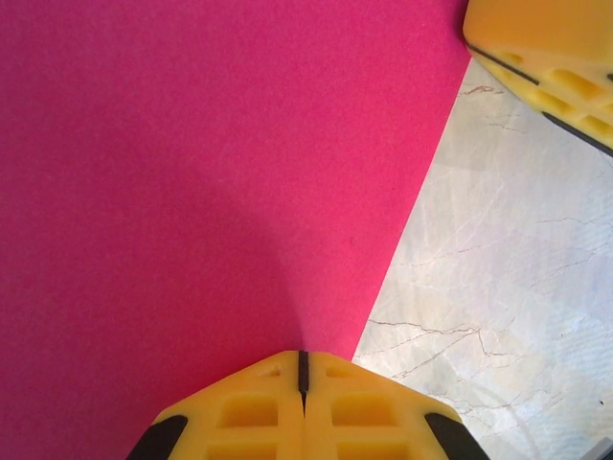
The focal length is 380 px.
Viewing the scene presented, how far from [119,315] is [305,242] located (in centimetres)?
4.0

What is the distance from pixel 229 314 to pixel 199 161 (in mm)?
33

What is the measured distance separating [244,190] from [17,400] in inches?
2.09

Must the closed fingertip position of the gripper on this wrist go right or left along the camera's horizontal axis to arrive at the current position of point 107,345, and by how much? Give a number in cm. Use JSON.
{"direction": "left", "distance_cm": 3.6}

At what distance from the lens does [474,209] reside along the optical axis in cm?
11.6

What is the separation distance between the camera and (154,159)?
6.4cm

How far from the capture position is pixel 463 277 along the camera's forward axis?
0.404 ft

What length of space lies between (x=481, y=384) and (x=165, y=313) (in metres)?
0.136

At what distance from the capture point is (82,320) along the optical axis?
65 millimetres

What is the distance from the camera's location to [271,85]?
0.071 metres

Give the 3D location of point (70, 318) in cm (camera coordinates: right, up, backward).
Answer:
(-3.9, -1.5, -6.3)

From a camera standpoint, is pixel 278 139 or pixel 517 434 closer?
pixel 278 139

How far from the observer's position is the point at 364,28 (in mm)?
78

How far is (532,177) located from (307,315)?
96 mm

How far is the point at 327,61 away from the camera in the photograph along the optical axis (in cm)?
7.5

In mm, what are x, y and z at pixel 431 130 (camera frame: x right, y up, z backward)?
(34, 26, -97)

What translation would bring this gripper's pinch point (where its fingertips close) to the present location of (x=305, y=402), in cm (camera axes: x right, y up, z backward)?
(0.0, 0.5, 2.6)

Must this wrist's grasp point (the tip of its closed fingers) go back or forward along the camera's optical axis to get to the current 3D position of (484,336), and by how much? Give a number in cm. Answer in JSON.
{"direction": "forward", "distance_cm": 4.9}

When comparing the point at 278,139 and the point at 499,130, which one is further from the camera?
the point at 499,130

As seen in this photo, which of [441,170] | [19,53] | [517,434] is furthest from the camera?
[517,434]

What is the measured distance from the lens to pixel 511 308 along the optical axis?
0.484 feet

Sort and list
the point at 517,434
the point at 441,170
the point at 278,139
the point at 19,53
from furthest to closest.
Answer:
the point at 517,434, the point at 441,170, the point at 278,139, the point at 19,53

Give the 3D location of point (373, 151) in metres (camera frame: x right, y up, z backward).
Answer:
(0.017, 0.019, -0.088)

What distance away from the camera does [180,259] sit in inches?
2.79

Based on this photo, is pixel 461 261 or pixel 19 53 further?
pixel 461 261

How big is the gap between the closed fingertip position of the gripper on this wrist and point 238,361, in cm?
1.8
